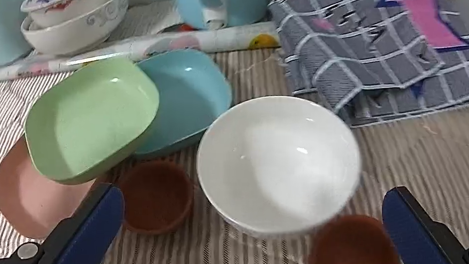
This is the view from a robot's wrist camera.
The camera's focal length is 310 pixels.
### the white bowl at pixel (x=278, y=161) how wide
12.0 centimeters

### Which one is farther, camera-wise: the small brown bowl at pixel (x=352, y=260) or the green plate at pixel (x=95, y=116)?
the green plate

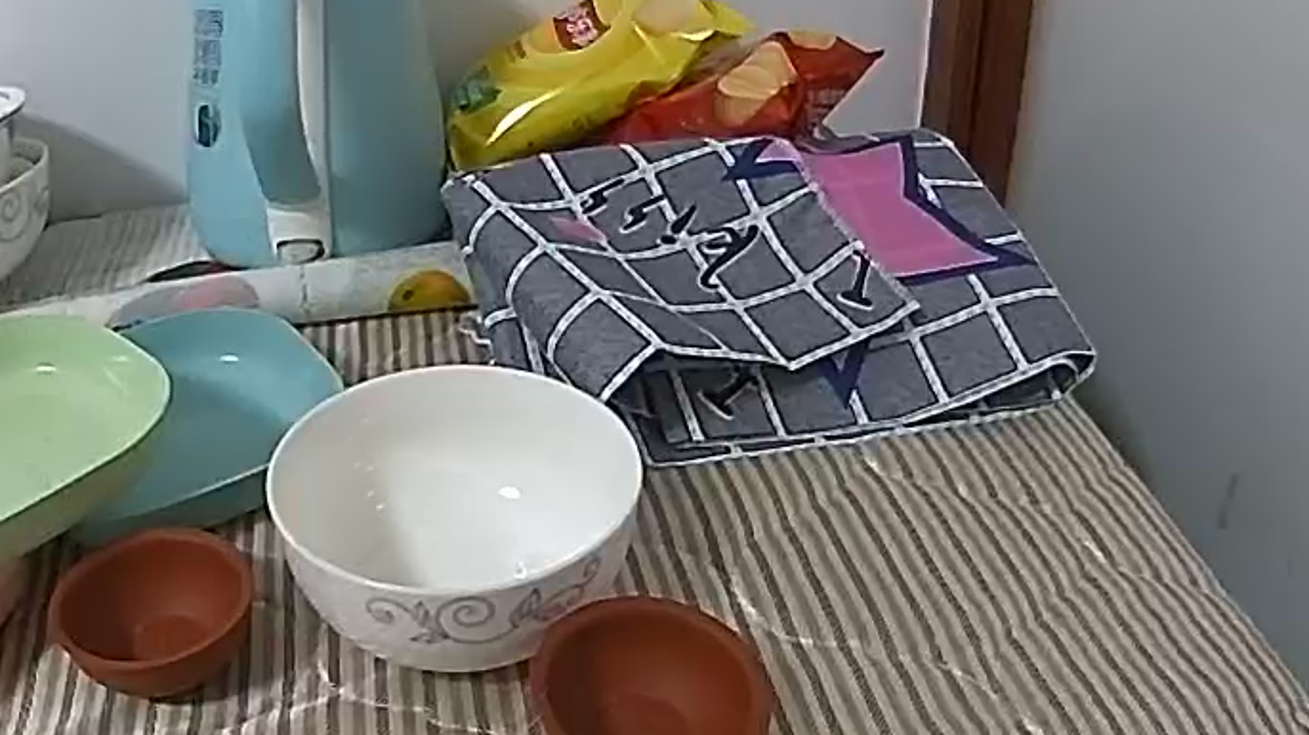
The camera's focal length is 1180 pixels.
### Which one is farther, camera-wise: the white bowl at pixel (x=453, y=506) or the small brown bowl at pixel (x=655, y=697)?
the white bowl

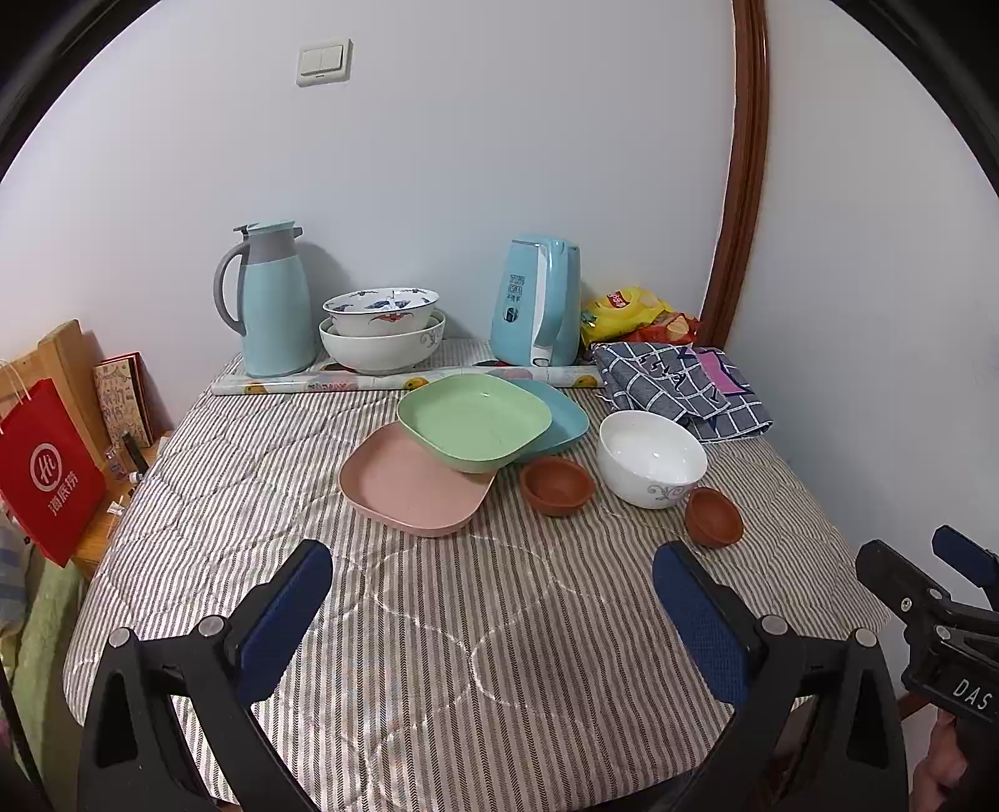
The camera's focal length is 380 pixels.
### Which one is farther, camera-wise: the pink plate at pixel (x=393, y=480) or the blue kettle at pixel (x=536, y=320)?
the blue kettle

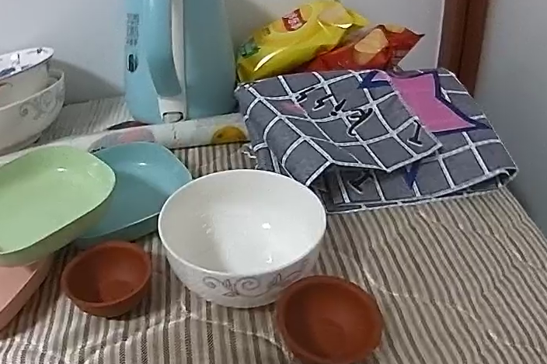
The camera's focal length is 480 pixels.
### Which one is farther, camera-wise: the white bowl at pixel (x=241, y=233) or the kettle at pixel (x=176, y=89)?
the kettle

